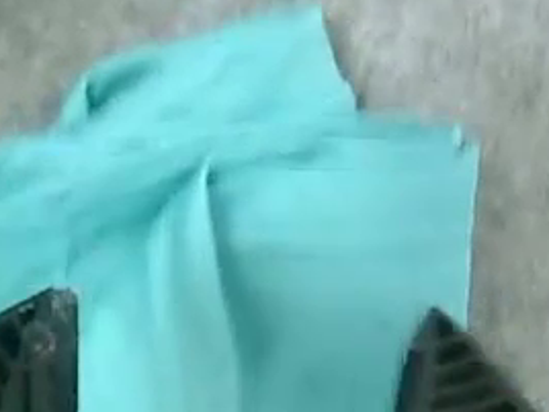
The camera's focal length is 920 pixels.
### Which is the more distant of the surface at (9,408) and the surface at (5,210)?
surface at (5,210)

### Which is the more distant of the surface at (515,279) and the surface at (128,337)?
surface at (515,279)

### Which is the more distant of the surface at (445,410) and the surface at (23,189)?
surface at (23,189)

